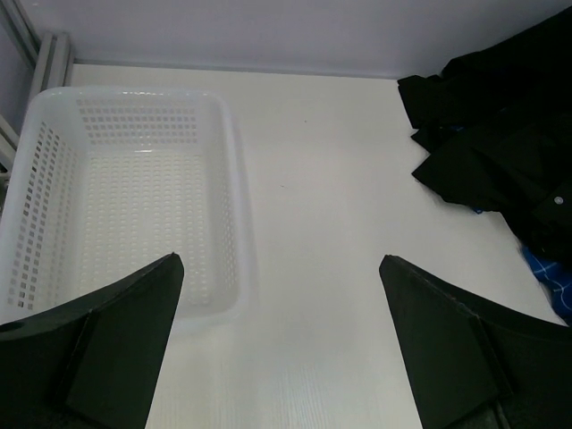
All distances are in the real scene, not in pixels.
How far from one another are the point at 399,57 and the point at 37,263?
759 millimetres

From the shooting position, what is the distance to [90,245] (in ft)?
1.606

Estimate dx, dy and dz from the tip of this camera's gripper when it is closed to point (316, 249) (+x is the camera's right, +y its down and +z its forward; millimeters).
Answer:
(48, 31, 398)

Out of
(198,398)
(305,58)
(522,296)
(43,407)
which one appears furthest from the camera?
(305,58)

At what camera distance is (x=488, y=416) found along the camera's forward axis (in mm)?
75

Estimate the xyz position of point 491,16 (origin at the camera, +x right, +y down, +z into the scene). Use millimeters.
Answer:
(408, -403, 689)

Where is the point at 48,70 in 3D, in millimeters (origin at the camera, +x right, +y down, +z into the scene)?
(-405, -250, 584)

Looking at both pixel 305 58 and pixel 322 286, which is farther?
pixel 305 58

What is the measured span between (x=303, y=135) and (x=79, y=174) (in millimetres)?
380

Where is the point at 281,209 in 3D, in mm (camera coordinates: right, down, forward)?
(-10, -13, 569)

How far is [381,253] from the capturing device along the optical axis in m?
0.563

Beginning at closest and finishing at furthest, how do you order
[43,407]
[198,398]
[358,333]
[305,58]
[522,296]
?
[43,407], [198,398], [358,333], [522,296], [305,58]

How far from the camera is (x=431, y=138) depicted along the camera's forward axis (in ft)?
2.215

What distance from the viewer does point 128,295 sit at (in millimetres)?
98

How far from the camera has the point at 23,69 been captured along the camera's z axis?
23.47 inches

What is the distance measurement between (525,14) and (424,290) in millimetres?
853

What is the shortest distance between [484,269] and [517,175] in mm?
162

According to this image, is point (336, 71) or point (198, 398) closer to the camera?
point (198, 398)

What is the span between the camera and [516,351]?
2.50 inches

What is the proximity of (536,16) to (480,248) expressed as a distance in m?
0.503

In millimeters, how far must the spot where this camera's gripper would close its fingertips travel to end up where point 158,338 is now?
56

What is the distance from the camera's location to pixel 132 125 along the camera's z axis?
0.543 metres

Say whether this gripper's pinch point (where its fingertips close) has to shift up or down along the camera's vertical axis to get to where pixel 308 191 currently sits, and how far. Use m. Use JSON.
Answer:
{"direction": "up", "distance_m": 0.064}

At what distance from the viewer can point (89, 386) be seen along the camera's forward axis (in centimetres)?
7.9

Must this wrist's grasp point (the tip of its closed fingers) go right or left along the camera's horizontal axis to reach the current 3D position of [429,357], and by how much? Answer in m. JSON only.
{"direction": "right", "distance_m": 0.044}

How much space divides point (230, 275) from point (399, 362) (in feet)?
0.886

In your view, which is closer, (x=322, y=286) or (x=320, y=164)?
(x=322, y=286)
